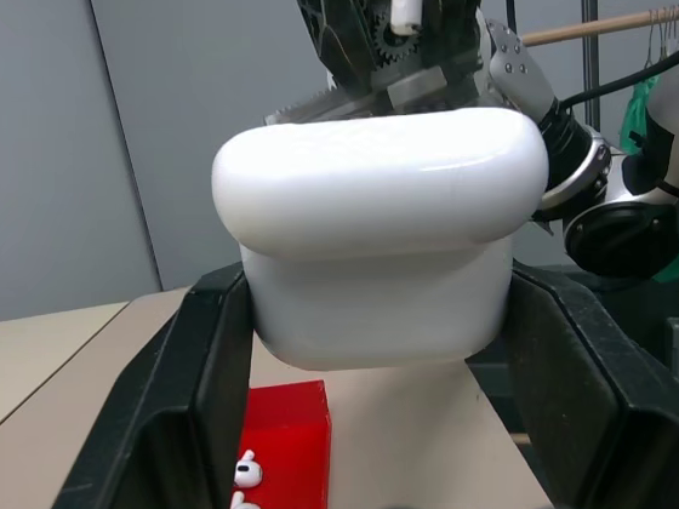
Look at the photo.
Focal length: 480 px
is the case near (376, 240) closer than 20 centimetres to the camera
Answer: yes
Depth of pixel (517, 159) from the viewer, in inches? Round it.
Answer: Looks like 3 inches.
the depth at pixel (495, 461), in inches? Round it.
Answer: It's 10 inches away.
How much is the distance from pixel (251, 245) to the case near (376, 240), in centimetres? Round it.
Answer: ~2 centimetres
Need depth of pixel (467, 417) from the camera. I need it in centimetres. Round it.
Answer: The camera is 31 centimetres from pixel (467, 417).
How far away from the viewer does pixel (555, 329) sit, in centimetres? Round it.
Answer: About 7 centimetres.
